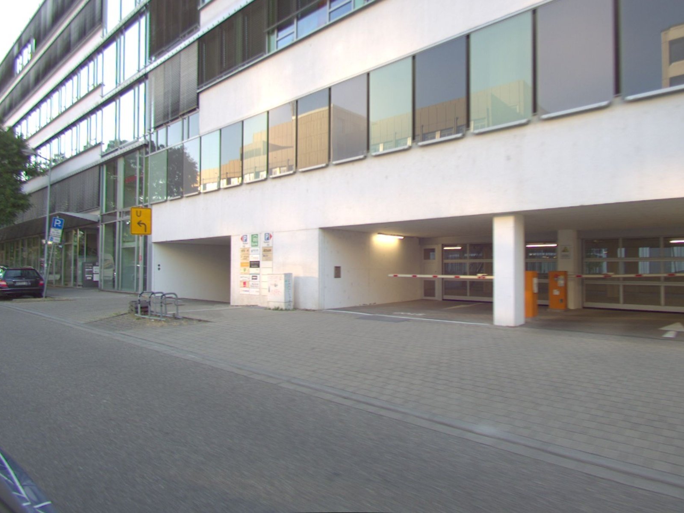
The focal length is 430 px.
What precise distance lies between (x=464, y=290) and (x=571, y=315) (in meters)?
4.91

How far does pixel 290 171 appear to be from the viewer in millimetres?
12933

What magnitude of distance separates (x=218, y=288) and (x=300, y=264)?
10.6 m

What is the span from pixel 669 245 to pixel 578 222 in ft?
8.80

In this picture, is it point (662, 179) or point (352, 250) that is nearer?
point (662, 179)

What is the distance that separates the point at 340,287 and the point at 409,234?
334 centimetres

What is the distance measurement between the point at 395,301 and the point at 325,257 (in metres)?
3.84

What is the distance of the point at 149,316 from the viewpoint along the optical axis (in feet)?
37.8

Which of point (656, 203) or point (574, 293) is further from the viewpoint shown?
point (574, 293)

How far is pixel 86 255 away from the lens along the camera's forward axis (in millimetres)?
26198

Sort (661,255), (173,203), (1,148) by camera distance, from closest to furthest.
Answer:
(661,255) < (173,203) < (1,148)

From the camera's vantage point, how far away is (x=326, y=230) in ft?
40.9

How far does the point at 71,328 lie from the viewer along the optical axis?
9.90m

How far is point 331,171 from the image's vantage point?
11928 millimetres

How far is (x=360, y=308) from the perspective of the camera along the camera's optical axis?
1295 centimetres

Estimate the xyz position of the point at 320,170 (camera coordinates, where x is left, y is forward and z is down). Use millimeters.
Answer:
(616, 12222, -2386)

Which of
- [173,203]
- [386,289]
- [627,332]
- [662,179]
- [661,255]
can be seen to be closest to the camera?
[662,179]

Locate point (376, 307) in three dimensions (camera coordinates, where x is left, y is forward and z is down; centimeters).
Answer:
(-108, 1312, 152)

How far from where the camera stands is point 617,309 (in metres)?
12.0

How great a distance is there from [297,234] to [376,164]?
132 inches

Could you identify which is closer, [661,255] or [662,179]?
[662,179]

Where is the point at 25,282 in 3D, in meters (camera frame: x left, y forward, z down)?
(13.53, 18.37, 1.08)

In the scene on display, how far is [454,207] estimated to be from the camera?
9433 millimetres
